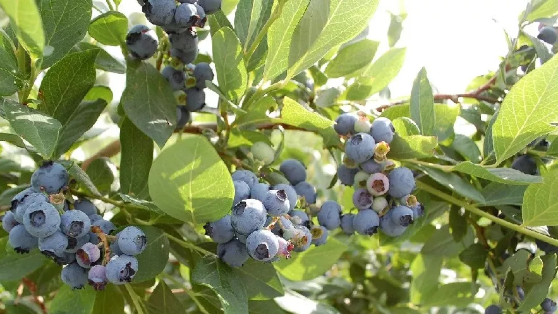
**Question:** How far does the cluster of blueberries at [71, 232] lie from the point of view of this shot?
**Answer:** 28.6 cm

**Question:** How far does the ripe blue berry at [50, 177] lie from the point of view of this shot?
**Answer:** 30.2 cm

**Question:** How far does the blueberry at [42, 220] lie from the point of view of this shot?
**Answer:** 28.0 cm

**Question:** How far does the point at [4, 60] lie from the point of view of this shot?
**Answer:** 29.6 cm

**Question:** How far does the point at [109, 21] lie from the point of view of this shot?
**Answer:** 33.8 cm

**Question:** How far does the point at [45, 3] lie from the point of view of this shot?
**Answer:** 29.5 cm

